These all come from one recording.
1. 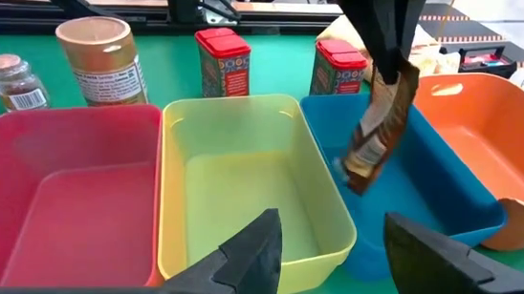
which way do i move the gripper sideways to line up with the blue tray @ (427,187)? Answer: Right.
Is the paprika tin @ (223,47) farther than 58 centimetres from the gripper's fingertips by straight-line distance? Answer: No.
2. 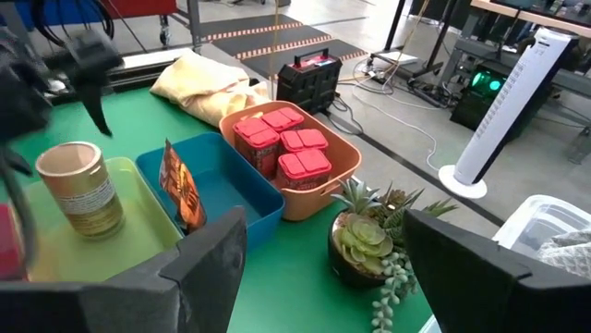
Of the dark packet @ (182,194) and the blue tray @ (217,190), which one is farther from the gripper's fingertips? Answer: The blue tray.
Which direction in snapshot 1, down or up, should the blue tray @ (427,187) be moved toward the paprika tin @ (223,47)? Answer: Up.
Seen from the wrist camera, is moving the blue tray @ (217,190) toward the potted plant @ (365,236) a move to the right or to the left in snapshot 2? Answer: Right.
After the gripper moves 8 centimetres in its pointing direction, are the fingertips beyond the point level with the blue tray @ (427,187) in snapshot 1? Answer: No.
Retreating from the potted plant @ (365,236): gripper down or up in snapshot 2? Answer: Up.
